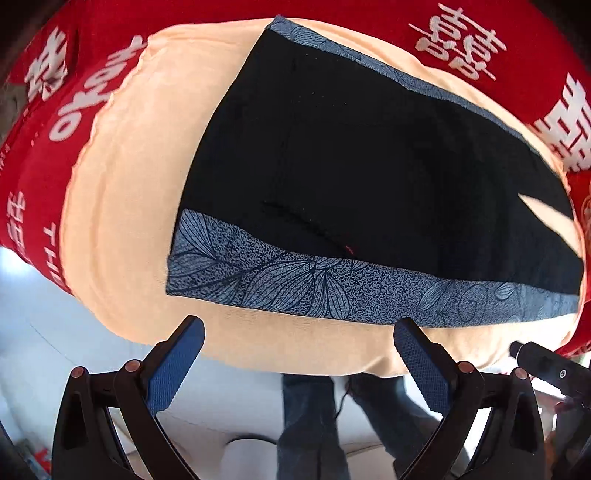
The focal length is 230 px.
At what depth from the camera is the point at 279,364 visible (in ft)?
0.703

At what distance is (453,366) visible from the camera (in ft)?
0.208

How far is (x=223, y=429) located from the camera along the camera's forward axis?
596 millimetres

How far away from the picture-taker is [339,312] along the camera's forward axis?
0.551ft

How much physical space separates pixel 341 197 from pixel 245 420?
78.2 centimetres

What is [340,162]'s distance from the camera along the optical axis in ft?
0.603

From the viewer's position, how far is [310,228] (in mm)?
171

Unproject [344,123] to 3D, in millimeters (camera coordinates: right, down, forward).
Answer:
(45, -125, 195)

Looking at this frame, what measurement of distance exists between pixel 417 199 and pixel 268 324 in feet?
0.588

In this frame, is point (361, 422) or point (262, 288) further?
point (361, 422)

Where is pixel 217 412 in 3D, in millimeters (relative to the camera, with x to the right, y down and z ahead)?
(-276, 550, 605)

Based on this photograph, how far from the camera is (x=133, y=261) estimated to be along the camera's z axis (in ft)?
0.592

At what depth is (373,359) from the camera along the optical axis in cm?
21.8

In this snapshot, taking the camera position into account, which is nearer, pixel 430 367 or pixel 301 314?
pixel 430 367

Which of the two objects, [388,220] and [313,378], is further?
[313,378]

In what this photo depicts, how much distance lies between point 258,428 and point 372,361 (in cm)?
66.3

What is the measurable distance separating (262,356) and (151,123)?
0.913ft
